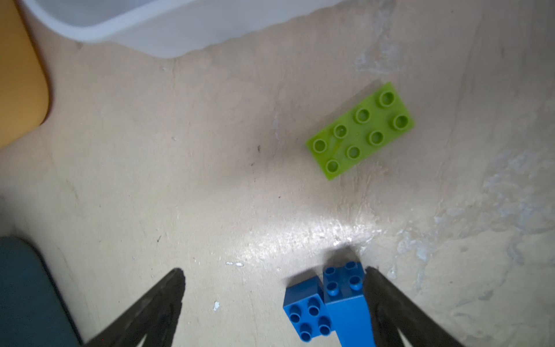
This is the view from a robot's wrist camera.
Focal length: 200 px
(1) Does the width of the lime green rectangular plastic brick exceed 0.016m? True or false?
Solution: True
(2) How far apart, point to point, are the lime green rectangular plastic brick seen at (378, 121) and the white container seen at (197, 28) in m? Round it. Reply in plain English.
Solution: Looks like 0.13m.
